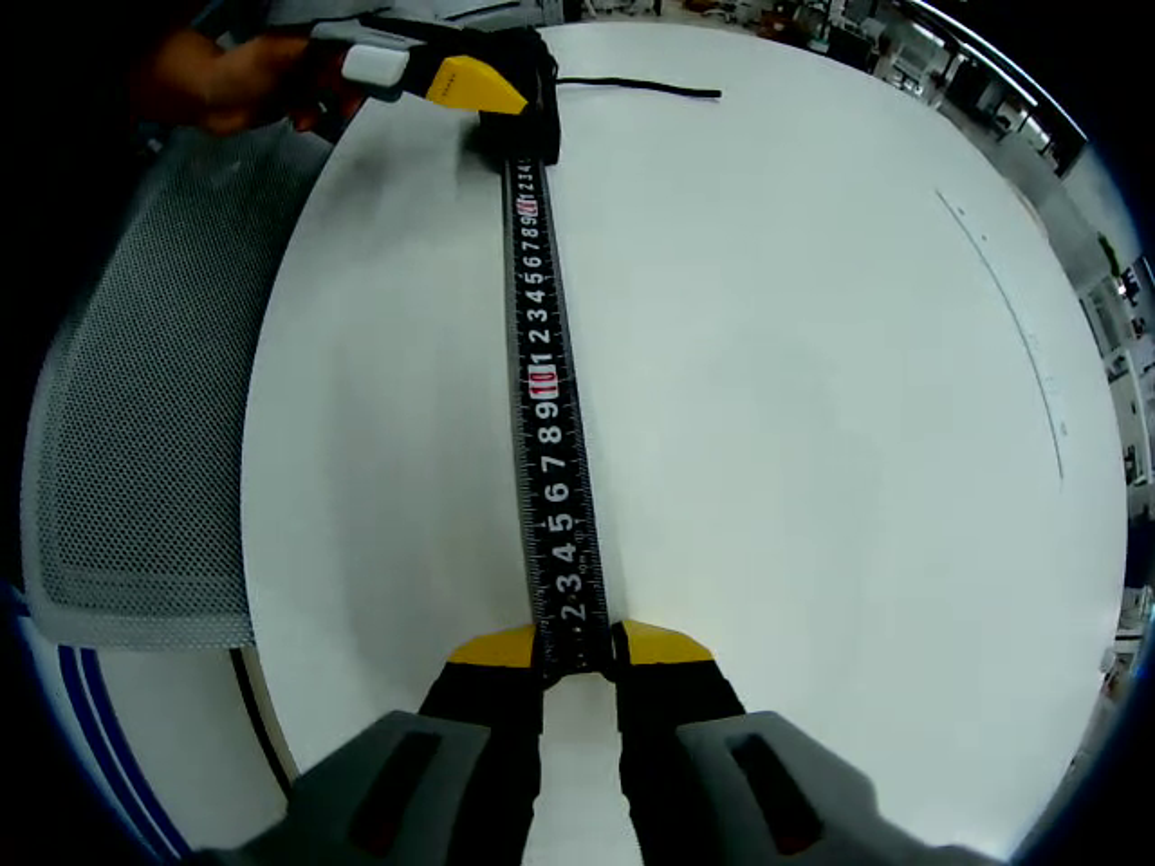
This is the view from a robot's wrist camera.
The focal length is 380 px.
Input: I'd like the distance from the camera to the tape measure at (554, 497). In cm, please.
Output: 12.1
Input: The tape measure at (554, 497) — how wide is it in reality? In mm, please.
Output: 23
